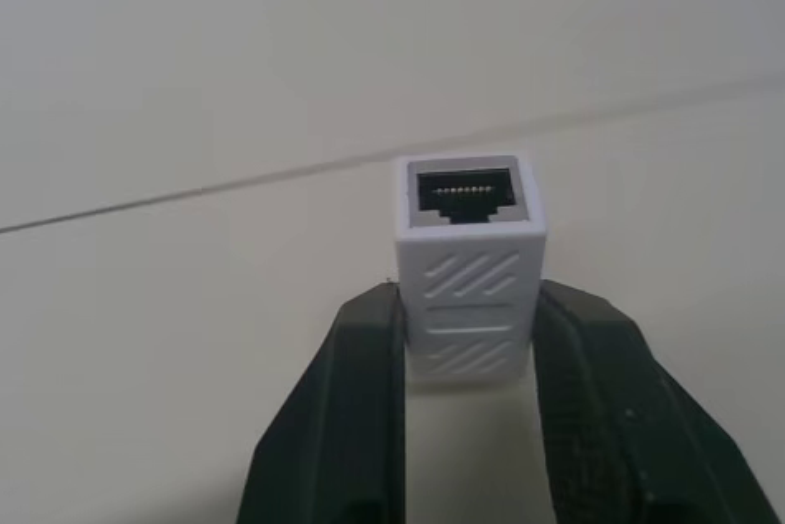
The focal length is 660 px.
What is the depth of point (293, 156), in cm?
16.0
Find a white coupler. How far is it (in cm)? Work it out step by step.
Location: (466, 278)
Edges: (399, 270), (541, 270)
Size in pixels = 541 - 399 = 142 px
Actual size: about 2.0 cm
Distance from the camera = focal length * actual size / size in pixels = 660 * 2.0 / 142 = 9.3 cm
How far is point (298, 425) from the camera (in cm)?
6.7
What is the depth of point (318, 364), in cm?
7.4
